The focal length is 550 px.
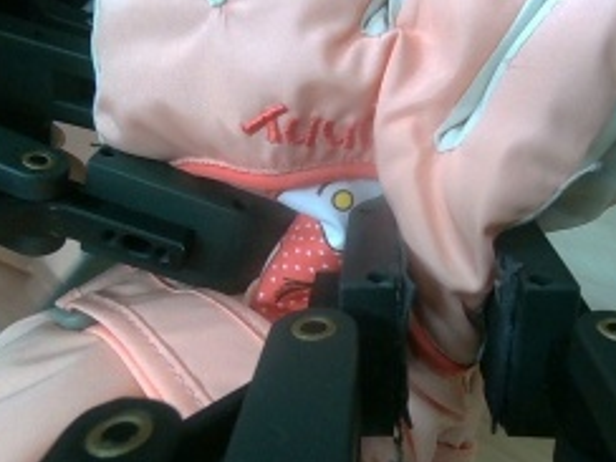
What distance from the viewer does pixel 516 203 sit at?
7.6 centimetres

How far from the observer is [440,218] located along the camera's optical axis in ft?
0.265

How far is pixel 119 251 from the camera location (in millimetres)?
94

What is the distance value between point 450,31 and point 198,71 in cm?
4.0

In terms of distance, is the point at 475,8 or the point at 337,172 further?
the point at 337,172

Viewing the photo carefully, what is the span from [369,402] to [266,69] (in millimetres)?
51

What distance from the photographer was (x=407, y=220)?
8.3cm

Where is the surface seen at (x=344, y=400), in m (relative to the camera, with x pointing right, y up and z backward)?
(0.004, -0.017, -0.055)

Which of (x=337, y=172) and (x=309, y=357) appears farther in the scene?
(x=337, y=172)

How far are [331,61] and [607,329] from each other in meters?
0.054

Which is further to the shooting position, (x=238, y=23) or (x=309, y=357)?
(x=238, y=23)

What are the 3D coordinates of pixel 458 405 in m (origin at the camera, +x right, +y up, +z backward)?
(0.025, -0.029, -0.090)

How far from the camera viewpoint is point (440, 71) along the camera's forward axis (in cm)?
7.7

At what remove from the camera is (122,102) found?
96 mm

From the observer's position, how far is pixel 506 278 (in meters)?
0.076

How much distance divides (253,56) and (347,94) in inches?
0.60

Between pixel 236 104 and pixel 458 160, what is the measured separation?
0.036 metres

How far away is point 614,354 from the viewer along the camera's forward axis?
62 mm

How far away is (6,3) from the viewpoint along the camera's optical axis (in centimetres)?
15.1

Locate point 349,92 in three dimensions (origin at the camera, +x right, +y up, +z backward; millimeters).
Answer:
(7, 22, -85)

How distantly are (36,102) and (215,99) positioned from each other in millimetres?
65
